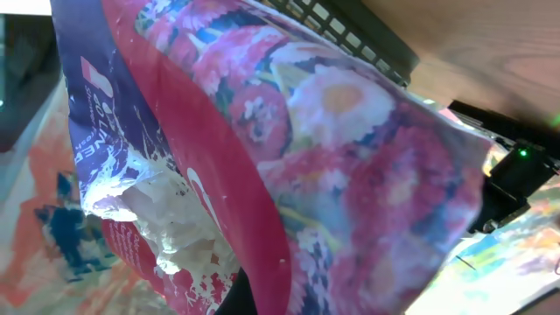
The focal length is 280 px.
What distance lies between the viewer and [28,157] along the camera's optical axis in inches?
35.62

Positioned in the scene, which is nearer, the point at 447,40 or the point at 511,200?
the point at 447,40

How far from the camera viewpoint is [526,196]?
1.441 feet

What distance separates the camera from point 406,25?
1.346ft

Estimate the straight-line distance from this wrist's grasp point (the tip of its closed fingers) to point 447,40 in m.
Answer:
0.39

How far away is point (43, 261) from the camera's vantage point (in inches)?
42.36

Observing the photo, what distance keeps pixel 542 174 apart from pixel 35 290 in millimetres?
1610

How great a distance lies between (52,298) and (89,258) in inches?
10.23

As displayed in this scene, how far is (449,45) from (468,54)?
28 millimetres

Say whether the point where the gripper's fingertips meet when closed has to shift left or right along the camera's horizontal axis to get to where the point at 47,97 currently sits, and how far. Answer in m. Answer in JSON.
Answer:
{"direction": "left", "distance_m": 0.696}

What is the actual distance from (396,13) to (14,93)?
1021 millimetres

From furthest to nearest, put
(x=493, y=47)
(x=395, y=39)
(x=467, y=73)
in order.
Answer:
(x=395, y=39)
(x=467, y=73)
(x=493, y=47)

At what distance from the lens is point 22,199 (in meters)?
0.96

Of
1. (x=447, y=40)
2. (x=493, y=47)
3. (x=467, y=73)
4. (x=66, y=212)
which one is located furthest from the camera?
(x=66, y=212)

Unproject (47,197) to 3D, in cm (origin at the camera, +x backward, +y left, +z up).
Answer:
(-97.5, 79.7, -14.2)

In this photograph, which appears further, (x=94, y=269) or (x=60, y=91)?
(x=94, y=269)

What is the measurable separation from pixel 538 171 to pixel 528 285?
126.9 cm

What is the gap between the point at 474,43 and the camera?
319mm

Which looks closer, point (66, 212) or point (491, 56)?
point (491, 56)

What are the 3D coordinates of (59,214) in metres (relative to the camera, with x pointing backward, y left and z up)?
(-1.012, 0.783, -0.211)

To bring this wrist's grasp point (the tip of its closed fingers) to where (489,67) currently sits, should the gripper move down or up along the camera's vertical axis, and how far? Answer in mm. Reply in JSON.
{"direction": "up", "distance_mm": 145}

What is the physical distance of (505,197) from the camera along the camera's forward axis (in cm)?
44.6

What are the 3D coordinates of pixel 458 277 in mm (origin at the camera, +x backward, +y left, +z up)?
(-1213, -783, -524)

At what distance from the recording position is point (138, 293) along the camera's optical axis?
1241mm

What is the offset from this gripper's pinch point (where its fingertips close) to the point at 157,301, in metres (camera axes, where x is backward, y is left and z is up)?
(-1.189, 0.548, -0.627)

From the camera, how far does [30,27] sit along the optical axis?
76.6 cm

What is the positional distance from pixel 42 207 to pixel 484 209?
4.192 feet
